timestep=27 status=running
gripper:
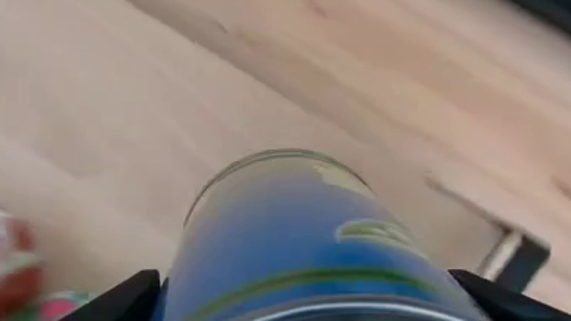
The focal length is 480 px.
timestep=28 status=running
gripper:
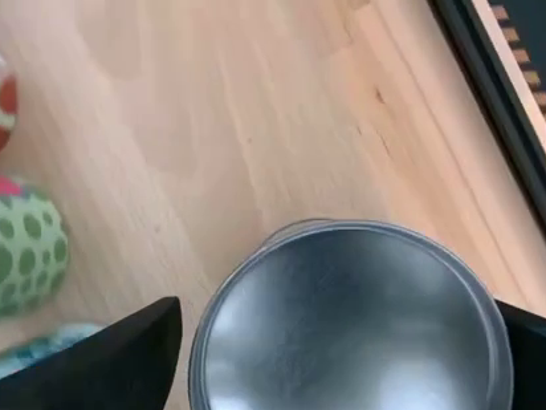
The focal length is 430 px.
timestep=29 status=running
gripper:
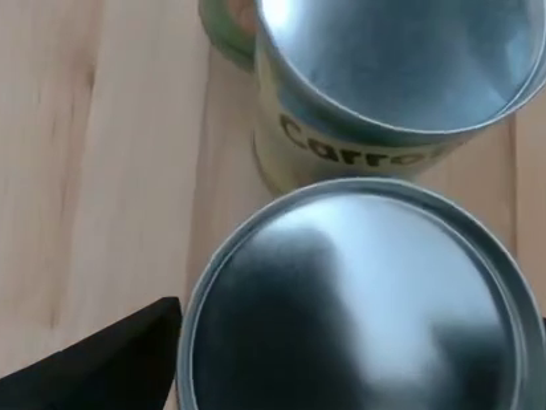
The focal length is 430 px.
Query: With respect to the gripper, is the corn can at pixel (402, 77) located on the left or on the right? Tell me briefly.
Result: Right for the corn can at pixel (402, 77).
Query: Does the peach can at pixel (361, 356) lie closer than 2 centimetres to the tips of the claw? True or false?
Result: False
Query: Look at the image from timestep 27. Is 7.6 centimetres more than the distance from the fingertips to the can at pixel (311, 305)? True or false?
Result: True
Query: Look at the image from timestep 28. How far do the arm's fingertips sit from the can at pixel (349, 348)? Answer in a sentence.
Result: The can at pixel (349, 348) is 2.2 centimetres away.
